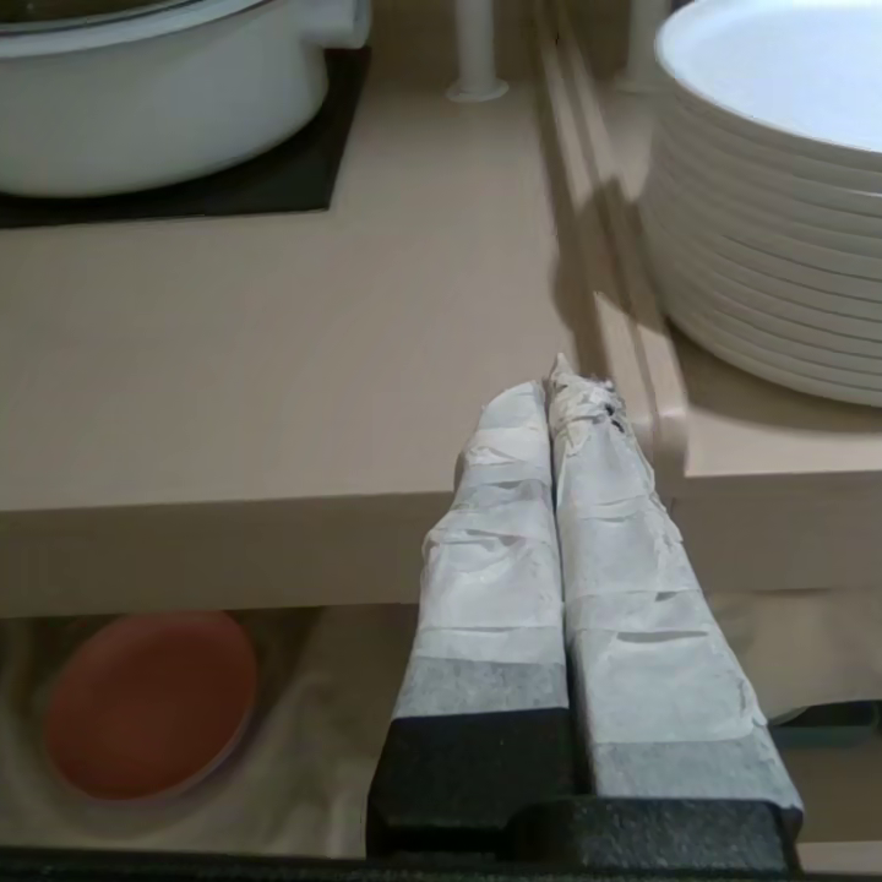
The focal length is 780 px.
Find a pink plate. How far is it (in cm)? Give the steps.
Position in the image: (154, 687)
Edge pixels: (47, 711), (254, 702)
Span in pixels = √((254 − 47)² + (711 − 702)²) = 207 px
Real span ≈ 18.9 cm
Distance from the camera = focal length × real span / span in pixels = 780 × 18.9 / 207 = 71.2 cm
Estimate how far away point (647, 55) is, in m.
0.646
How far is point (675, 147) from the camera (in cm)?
35.8
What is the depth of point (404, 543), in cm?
37.6
